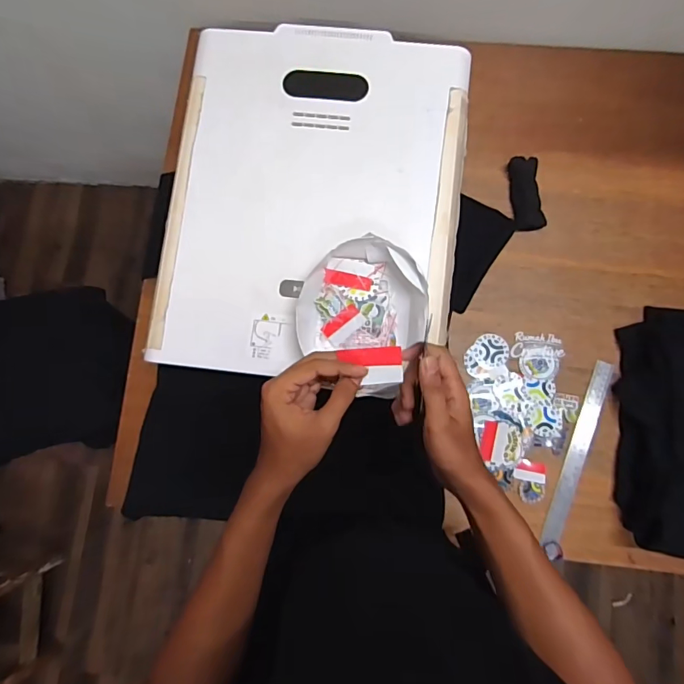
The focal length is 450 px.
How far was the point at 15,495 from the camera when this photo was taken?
4.852ft

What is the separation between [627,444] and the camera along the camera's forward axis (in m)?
0.711

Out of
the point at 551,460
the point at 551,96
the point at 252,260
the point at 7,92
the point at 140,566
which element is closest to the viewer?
the point at 252,260

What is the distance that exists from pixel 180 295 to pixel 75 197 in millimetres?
1419

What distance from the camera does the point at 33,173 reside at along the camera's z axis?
1.807 m

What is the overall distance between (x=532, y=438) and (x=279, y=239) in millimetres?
508

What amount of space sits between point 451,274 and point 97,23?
1781 mm

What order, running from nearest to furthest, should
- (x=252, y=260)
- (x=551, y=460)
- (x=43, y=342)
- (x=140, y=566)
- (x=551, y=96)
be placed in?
(x=252, y=260) → (x=551, y=460) → (x=551, y=96) → (x=43, y=342) → (x=140, y=566)

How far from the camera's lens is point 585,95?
82.0cm

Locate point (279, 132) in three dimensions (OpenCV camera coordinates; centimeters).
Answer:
(-9.0, -30.1, 64.6)

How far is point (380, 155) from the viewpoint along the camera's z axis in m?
0.630

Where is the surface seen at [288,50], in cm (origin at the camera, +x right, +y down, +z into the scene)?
(-7.8, -42.7, 65.8)

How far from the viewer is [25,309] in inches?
42.03

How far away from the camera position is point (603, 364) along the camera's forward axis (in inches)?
29.21

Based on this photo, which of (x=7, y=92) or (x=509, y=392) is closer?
(x=509, y=392)

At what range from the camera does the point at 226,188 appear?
637 millimetres

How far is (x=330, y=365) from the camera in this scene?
16.34 inches

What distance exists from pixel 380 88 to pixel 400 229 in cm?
21.1

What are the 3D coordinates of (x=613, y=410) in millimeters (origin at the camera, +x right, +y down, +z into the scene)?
(443, 112, 734)

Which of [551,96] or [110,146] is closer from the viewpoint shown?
[551,96]

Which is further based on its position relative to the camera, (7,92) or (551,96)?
(7,92)

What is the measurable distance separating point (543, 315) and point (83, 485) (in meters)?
1.511

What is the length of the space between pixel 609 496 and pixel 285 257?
24.68 inches
